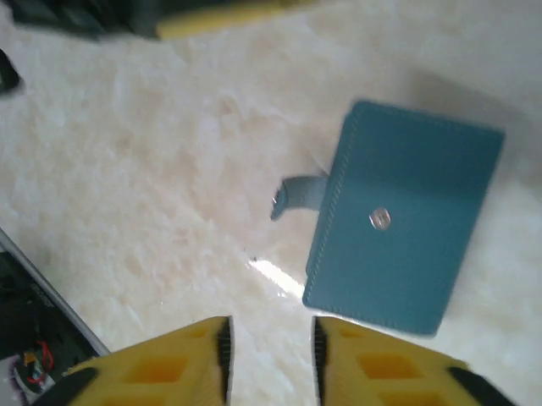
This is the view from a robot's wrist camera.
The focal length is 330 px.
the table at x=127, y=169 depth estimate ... 299 mm.
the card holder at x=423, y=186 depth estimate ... 151 mm.
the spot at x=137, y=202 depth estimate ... 295 mm.
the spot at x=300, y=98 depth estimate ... 214 mm.
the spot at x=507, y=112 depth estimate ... 161 mm.
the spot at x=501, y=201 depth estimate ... 164 mm.
